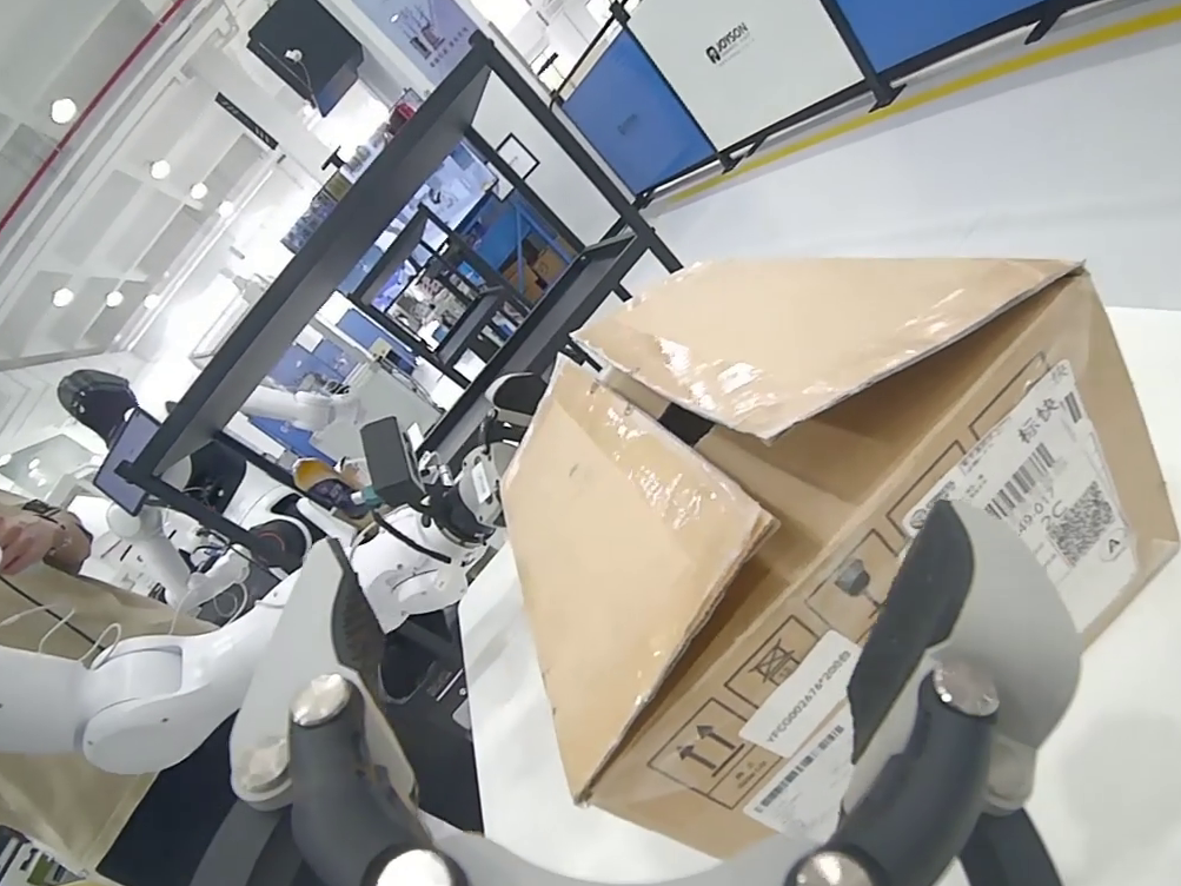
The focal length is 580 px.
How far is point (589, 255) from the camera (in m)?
1.14
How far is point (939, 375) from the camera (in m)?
0.19
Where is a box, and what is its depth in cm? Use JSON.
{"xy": [694, 687], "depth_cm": 18.5}
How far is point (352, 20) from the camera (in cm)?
301.1
